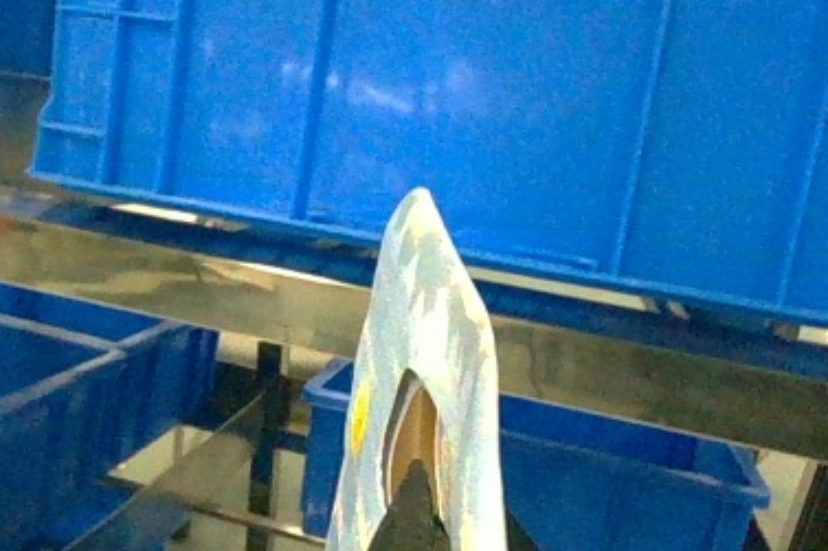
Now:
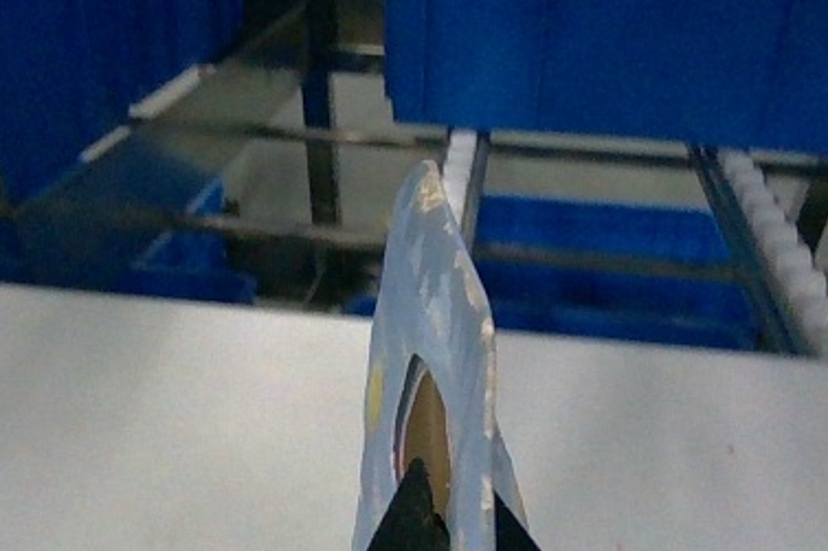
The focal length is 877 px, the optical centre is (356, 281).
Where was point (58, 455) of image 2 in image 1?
out of view
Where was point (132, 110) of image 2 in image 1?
[95, 480]
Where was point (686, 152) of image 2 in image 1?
out of view
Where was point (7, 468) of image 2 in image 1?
out of view
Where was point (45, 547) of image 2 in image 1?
out of view
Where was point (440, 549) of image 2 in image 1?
on the gripper
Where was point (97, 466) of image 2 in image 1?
out of view
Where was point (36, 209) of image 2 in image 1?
out of view
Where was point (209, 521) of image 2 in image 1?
out of view
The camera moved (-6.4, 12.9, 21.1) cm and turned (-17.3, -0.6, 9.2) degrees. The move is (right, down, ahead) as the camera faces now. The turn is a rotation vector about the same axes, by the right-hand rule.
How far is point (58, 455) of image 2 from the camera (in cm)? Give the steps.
Match in image 1: out of view, so can't triangulate
Depth by eye: about 35.2 cm
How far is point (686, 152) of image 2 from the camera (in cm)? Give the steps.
Match in image 1: out of view, so can't triangulate
Depth by eye: about 84.1 cm
